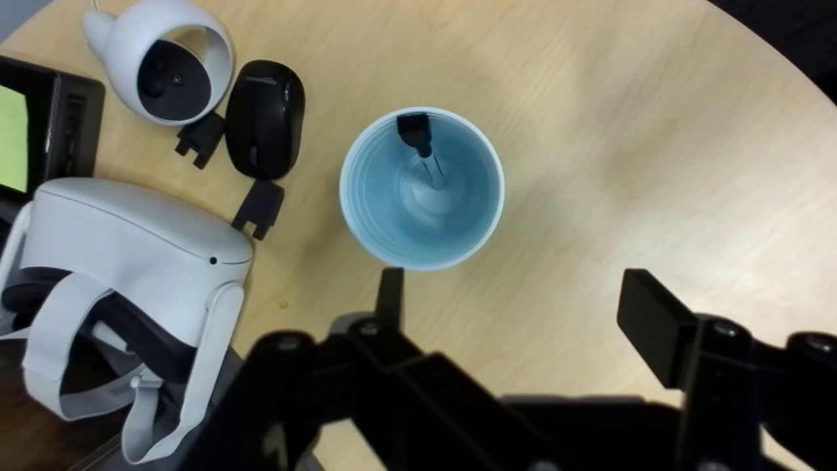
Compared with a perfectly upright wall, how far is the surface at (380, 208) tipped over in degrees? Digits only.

4

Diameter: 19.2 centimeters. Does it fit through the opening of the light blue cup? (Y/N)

N

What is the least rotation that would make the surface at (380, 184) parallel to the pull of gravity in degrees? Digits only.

5

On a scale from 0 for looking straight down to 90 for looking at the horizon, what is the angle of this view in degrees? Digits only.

10

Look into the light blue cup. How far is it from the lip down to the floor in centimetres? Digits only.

11.6

